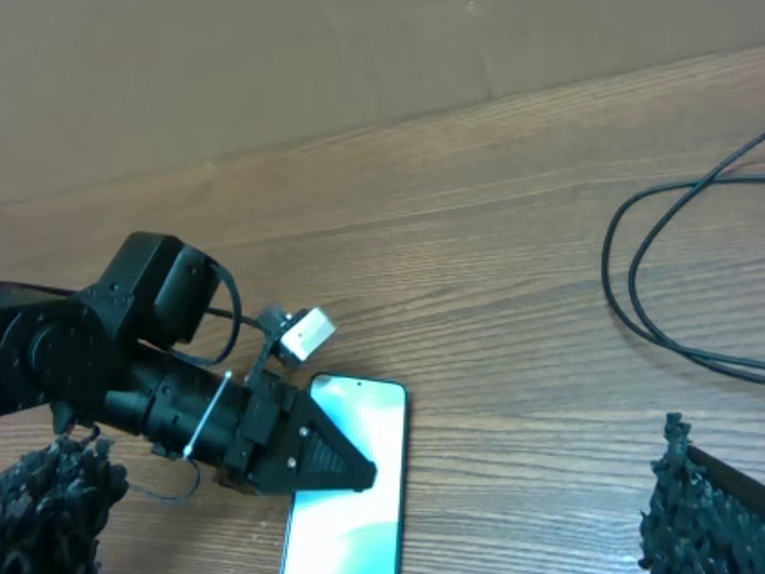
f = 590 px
- lateral gap from the gripper to the phone: 2.9 centimeters left
- gripper advance to level with the phone: 21.5 centimeters
- Cam-frame fingertip up/down to face the phone: down
